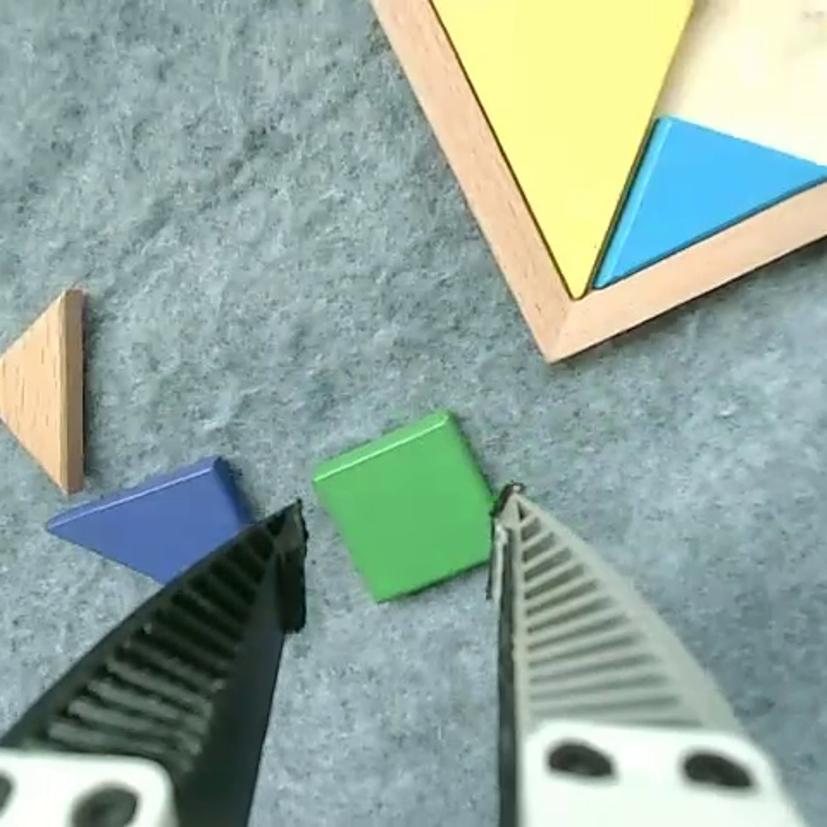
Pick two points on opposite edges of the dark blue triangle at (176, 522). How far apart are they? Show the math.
Real size ≈ 3.9 cm
Edge pixels: (96, 552), (245, 498)
Apparent size = √((245 − 96)² + (552 − 498)²) = 158 px
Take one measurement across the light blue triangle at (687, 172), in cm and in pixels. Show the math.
Real size ≈ 2.4 cm
Edge pixels: (661, 118), (716, 231)
Apparent size = √((716 − 661)² + (231 − 118)²) = 126 px
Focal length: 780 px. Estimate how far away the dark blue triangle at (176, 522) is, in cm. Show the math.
Distance from the camera = focal length × real size / apparent size = 780 × 3.9 / 158 = 19.3 cm
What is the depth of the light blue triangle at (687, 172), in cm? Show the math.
Distance from the camera = focal length × real size / apparent size = 780 × 2.4 / 126 = 14.9 cm
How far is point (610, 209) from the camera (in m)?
0.152
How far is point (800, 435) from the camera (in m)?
0.166
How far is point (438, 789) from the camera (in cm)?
19.5
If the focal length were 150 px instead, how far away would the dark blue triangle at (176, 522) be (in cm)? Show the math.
Distance from the camera = focal length × real size / apparent size = 150 × 3.9 / 158 = 3.7 cm
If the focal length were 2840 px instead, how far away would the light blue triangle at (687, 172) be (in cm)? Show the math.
Distance from the camera = focal length × real size / apparent size = 2840 × 2.4 / 126 = 54.1 cm
